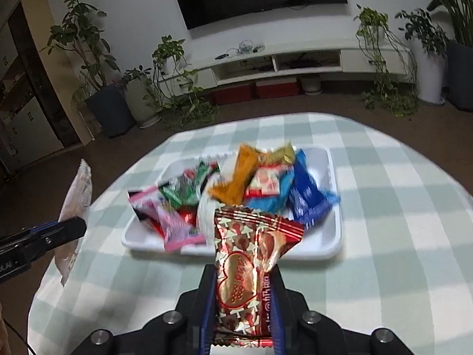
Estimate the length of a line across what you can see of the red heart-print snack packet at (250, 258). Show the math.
Physical span ≈ 5.9 cm
Edge pixels: (232, 333), (262, 211)
Span in pixels = √((262 - 232)² + (333 - 211)²) = 126 px
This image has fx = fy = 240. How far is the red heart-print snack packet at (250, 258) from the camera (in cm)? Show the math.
Depth = focal length × physical span / span in pixels = 240 × 5.9 / 126 = 11.2 cm
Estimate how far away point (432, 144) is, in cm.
101.6
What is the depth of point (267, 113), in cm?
165.2
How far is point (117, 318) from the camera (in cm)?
24.3
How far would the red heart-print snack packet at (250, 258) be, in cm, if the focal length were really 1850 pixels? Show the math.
Depth = focal length × physical span / span in pixels = 1850 × 5.9 / 126 = 86.6 cm
